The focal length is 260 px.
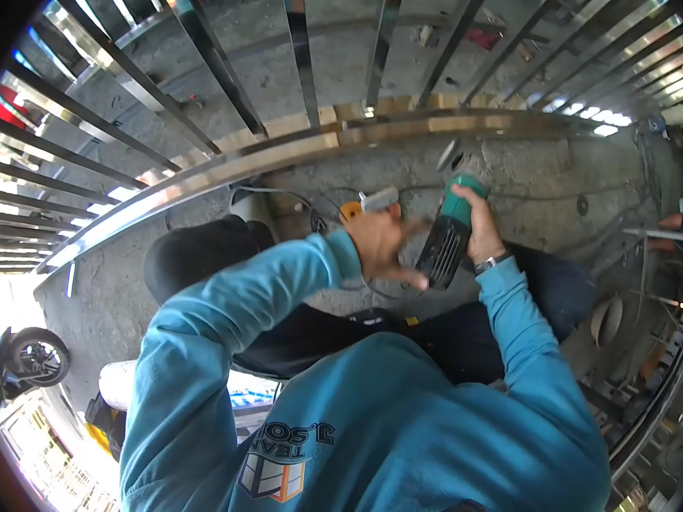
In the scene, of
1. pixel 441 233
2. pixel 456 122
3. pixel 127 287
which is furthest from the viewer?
pixel 127 287

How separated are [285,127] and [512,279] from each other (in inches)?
23.37

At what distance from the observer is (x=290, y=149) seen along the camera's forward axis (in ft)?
2.694

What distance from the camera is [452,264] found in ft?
1.211

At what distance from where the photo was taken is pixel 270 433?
178 millimetres

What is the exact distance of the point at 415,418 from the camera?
8.98 inches

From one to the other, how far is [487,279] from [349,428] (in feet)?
0.978

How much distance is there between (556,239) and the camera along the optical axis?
33.36 inches

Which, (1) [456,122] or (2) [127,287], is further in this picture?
(2) [127,287]

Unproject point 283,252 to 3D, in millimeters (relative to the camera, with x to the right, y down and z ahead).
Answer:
(-74, -5, 331)

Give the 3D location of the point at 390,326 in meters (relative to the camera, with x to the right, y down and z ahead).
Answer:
(0.131, 0.192, 0.685)

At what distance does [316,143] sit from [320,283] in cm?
61.3

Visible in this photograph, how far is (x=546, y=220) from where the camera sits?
836 millimetres

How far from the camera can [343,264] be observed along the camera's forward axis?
1.113ft

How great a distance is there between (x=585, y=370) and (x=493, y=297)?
1.541 meters

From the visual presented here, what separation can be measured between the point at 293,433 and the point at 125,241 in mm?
1031

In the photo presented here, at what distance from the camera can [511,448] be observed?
15.2 centimetres

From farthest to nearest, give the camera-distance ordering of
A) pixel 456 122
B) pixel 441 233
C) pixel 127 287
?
pixel 127 287, pixel 456 122, pixel 441 233

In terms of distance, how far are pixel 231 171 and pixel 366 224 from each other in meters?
1.139

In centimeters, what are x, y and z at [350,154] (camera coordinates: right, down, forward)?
(2.6, -32.5, 79.9)

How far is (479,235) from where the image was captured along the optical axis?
0.371 meters
